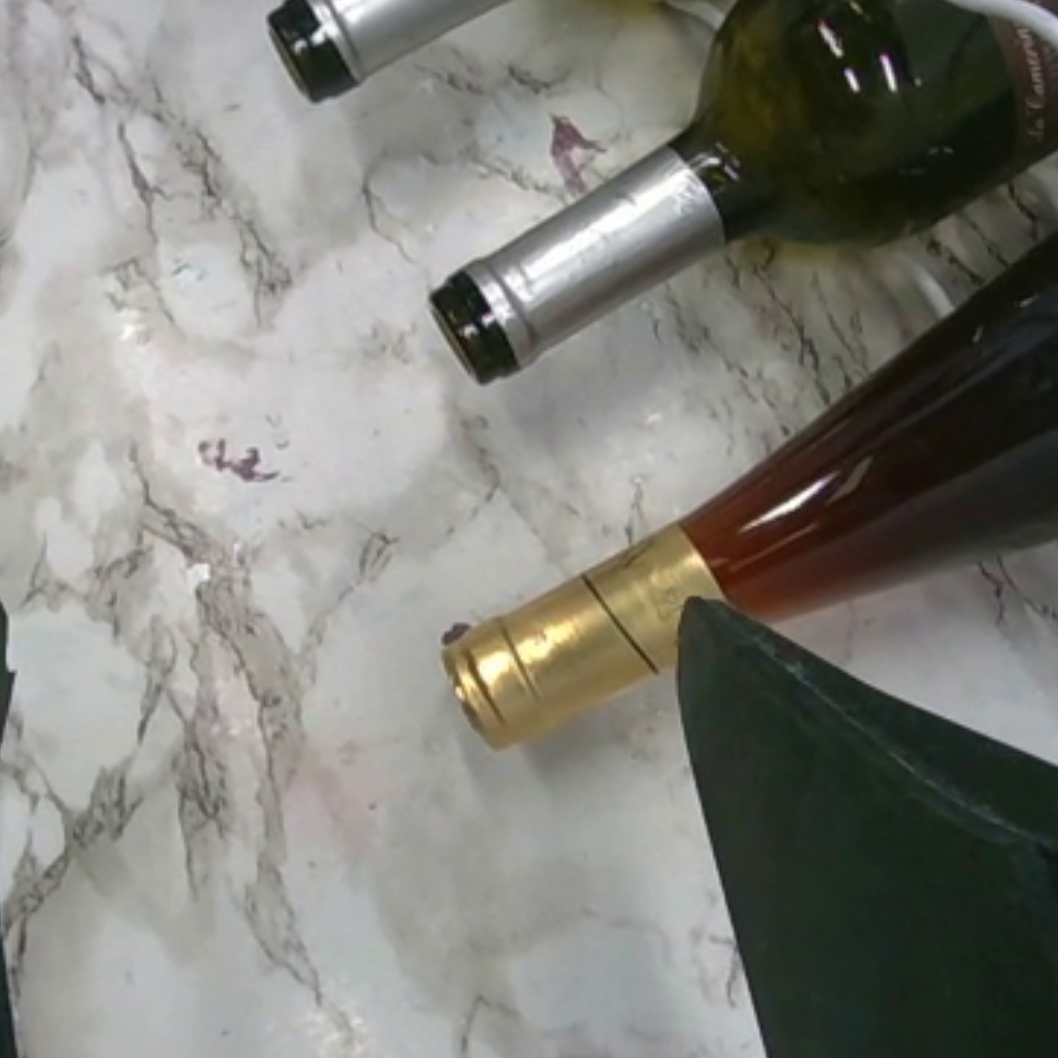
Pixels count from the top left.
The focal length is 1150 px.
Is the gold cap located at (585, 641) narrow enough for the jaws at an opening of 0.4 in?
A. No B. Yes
A.
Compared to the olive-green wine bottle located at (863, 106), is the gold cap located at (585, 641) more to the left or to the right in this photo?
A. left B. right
A.
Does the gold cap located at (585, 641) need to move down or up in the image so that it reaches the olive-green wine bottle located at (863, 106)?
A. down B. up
B.
